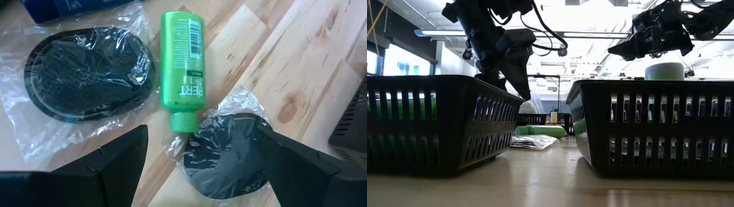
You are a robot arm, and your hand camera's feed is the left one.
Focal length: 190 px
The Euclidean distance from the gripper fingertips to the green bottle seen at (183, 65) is 6.1 cm.
